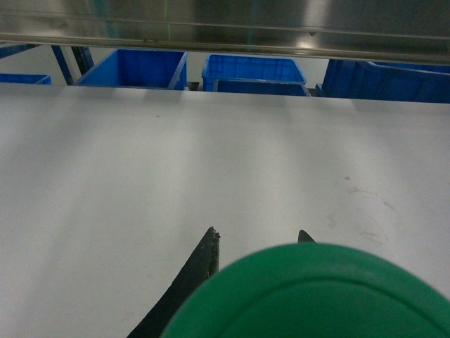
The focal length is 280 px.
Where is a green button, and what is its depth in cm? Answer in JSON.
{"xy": [309, 296], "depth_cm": 5.7}
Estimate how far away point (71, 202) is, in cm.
29.0
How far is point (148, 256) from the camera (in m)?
0.25
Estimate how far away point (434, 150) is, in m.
0.37
